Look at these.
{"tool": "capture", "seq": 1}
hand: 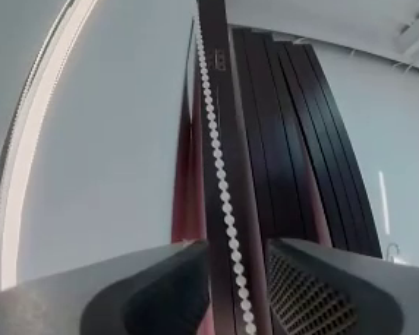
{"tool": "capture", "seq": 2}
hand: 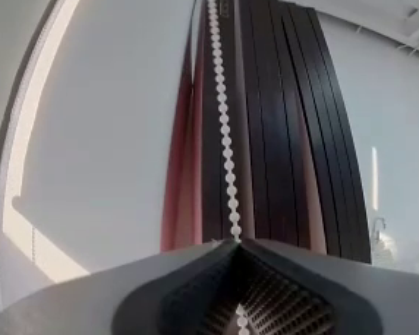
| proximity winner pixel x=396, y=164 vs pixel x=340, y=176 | pixel x=340, y=176 |
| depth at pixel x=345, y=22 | 151.5 cm |
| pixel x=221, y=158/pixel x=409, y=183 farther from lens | pixel x=409, y=183 |
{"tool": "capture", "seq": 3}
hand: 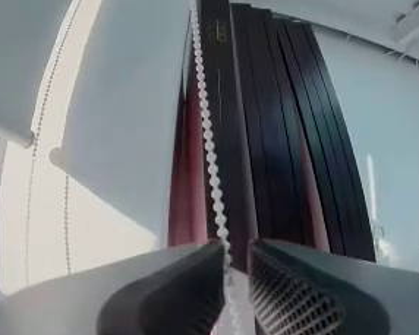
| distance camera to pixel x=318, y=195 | 45.4 cm |
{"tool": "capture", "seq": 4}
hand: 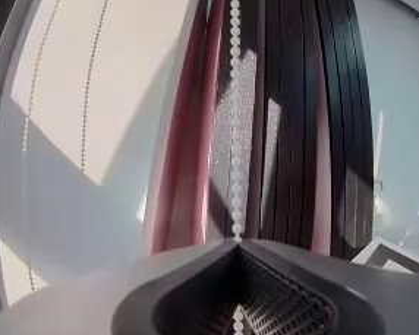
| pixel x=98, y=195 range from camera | 27.5 cm |
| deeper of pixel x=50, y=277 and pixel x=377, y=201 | pixel x=377, y=201 |
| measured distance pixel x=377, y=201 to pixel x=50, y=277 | 188.2 cm |
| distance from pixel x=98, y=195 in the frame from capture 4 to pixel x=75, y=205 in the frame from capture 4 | 3.8 cm |
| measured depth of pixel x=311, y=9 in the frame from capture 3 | 140.4 cm |
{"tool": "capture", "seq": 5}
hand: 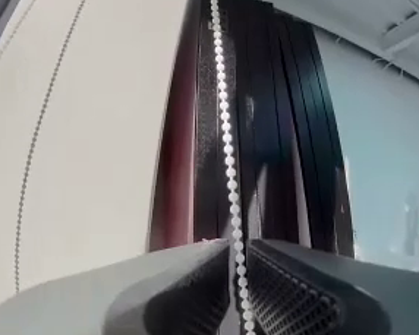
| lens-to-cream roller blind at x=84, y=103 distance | 21.9 cm |
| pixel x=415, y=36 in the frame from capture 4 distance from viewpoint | 131.8 cm |
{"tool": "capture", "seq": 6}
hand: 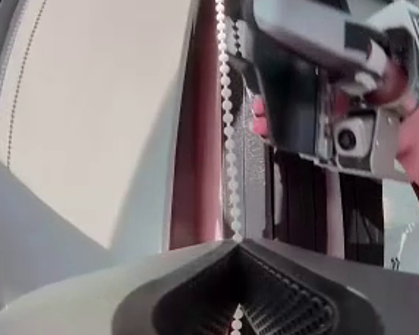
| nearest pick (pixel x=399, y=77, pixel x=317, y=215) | pixel x=399, y=77 |
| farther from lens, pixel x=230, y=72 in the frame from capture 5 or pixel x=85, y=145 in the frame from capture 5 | pixel x=230, y=72 in the frame from capture 5 |
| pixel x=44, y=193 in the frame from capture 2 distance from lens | 27.6 cm |
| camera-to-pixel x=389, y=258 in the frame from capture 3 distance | 135.8 cm |
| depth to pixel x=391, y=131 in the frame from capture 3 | 152.2 cm |
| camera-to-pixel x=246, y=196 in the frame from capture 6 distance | 29.8 cm |
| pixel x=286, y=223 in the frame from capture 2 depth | 45.4 cm |
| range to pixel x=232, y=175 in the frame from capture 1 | 32.9 cm |
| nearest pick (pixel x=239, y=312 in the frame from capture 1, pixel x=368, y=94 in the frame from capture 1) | pixel x=239, y=312 in the frame from capture 1 |
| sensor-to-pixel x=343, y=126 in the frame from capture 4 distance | 44.4 cm |
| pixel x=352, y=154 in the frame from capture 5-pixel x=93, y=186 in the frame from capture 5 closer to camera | pixel x=93, y=186 in the frame from capture 5 |
